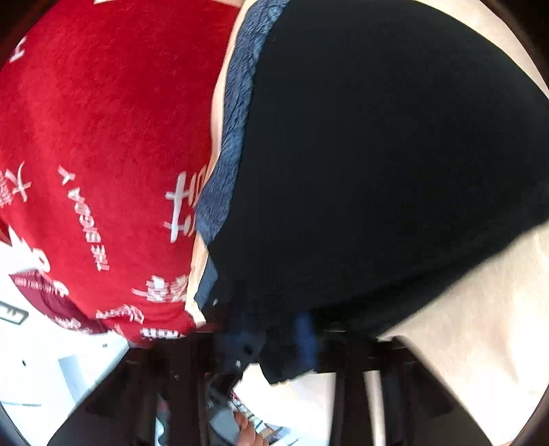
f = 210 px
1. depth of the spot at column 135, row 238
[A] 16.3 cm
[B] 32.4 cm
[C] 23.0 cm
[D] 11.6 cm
[B]
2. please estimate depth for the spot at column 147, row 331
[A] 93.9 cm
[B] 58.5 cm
[A]
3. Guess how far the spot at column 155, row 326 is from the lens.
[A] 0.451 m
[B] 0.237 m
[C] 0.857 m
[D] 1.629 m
[C]
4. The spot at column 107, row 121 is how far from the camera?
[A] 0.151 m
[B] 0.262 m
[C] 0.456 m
[A]
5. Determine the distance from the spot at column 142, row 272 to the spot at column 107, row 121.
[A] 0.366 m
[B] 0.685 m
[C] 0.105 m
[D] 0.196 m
[A]
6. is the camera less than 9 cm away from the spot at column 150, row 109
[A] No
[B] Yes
[A]
